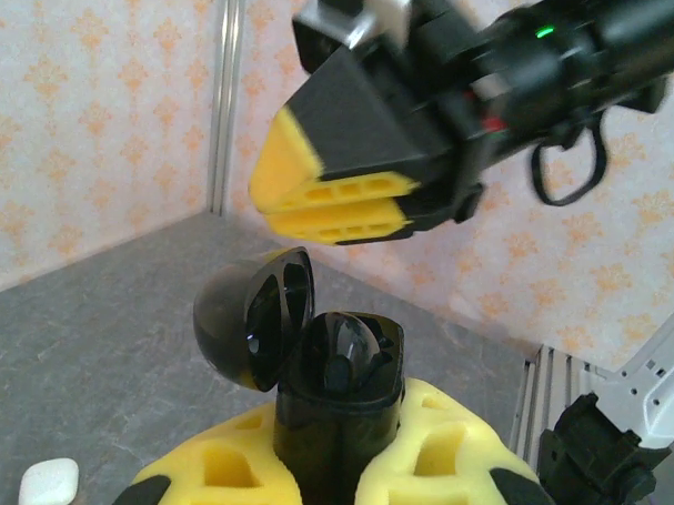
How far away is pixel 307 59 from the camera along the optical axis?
9.52 inches

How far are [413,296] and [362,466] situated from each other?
0.814 m

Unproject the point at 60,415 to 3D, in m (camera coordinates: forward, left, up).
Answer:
(0.462, 0.301, -0.178)

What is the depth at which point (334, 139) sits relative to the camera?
159 millimetres

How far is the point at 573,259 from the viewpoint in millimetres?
710

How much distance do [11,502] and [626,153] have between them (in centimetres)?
83.3

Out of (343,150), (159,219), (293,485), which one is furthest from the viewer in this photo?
(159,219)

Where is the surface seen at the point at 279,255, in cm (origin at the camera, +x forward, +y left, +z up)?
(8.5, 1.1, -0.1)

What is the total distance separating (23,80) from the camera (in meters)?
0.553

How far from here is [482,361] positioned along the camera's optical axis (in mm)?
703

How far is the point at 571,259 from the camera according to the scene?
0.711 m

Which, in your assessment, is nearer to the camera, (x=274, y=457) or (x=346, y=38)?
(x=274, y=457)

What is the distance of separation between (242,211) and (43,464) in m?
0.655

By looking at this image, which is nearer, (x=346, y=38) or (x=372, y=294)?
(x=346, y=38)

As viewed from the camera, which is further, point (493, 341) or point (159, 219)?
point (159, 219)

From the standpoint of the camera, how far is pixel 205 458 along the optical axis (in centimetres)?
6.7

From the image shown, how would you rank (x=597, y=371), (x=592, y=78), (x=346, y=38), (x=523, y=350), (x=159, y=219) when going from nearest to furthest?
(x=592, y=78)
(x=346, y=38)
(x=597, y=371)
(x=523, y=350)
(x=159, y=219)

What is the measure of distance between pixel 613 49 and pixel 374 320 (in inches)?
6.36

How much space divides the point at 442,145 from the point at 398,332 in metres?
0.089

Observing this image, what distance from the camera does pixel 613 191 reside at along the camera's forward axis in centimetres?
65.2

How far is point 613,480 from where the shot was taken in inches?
16.76

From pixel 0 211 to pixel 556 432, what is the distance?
758 mm

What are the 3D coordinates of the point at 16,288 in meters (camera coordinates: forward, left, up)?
(0.621, 0.470, -0.052)
